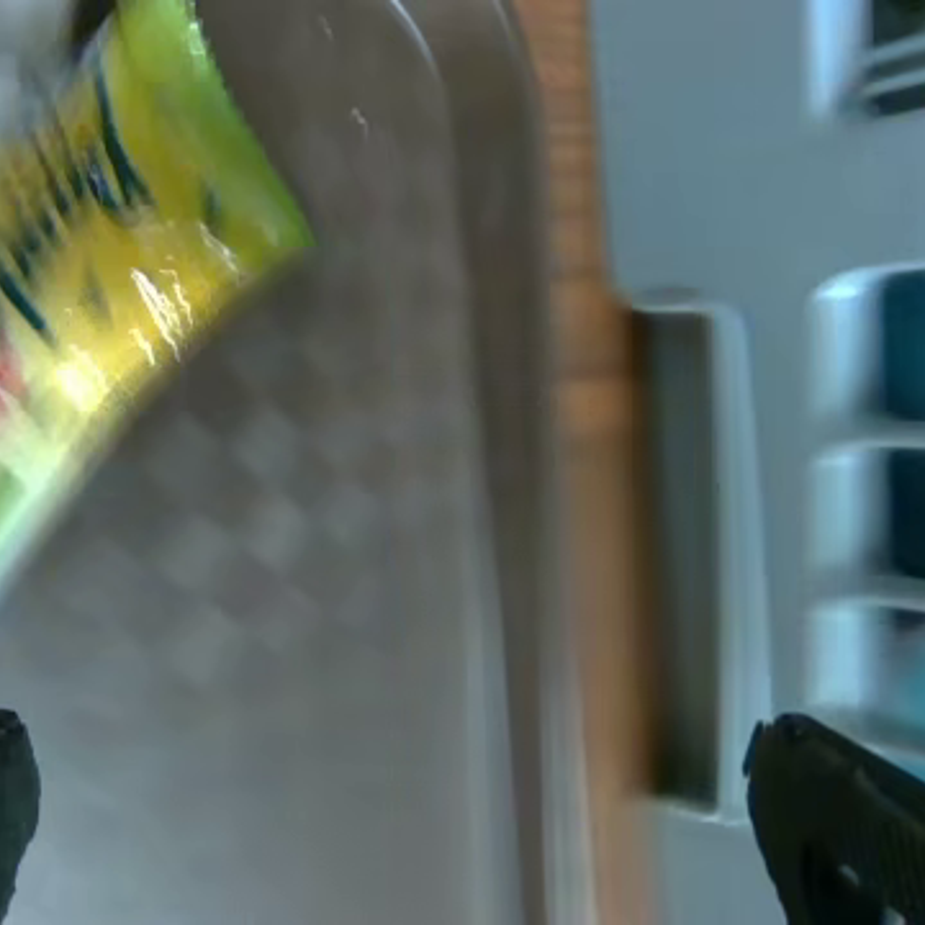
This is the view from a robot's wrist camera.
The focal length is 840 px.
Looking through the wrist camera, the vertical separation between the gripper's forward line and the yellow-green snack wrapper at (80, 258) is 47 millimetres up.
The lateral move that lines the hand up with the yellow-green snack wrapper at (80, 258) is 42 millimetres left.
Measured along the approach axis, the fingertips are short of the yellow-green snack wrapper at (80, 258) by 44 millimetres.
